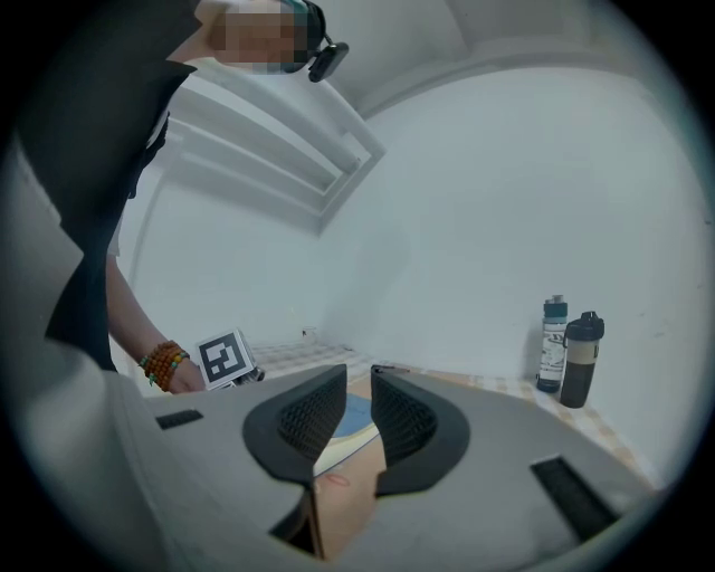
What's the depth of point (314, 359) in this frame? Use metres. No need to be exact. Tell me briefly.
Point (314, 359) sits about 0.66 m away.
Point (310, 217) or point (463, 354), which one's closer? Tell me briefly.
Point (463, 354) is nearer the lens.
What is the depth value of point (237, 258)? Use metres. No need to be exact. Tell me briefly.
The depth is 0.72 m.
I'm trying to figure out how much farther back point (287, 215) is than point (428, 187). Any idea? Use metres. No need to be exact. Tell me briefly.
Around 0.27 m, I think.
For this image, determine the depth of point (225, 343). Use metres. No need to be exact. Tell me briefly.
About 0.17 m from the camera.
